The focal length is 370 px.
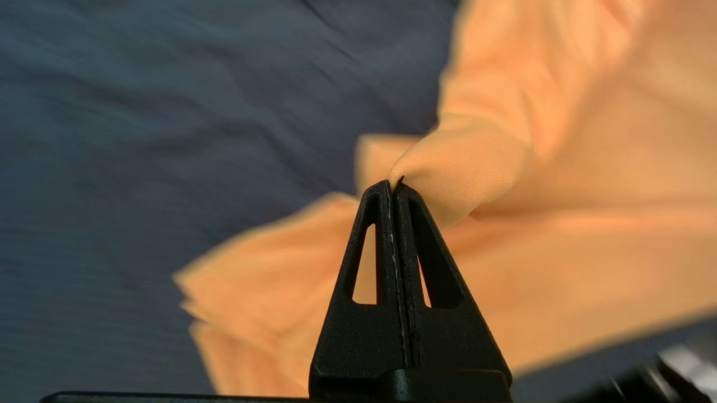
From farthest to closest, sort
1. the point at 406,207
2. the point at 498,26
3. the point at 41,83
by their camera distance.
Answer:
the point at 41,83, the point at 498,26, the point at 406,207

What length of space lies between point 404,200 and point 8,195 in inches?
11.27

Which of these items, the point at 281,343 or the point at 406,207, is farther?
the point at 281,343

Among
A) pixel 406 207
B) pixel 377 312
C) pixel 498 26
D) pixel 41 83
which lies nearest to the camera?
pixel 377 312

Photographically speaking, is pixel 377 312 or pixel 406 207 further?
pixel 406 207

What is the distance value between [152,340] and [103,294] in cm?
4.5

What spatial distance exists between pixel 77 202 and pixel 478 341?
0.270 meters

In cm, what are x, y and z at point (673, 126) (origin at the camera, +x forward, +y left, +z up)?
(20.7, -17.8, 4.6)

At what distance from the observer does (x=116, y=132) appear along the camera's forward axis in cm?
24.0

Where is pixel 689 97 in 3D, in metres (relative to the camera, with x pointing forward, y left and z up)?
(0.205, -0.186, 0.062)

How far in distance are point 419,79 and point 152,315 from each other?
8.62 inches

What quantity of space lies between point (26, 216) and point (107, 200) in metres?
0.061

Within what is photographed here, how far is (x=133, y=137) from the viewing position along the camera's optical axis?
0.781ft

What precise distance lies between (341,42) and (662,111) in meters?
0.191

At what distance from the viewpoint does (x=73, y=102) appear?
0.814ft

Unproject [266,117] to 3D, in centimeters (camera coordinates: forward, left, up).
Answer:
(22.8, 5.9, 5.6)

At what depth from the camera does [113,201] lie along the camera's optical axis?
235 millimetres

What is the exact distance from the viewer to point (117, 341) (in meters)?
0.226

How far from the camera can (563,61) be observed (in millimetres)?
196

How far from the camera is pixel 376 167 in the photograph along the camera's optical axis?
21.8 centimetres

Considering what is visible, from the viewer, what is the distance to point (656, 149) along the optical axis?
0.684 ft

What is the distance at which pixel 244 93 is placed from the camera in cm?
23.1

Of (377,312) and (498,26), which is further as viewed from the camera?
(498,26)
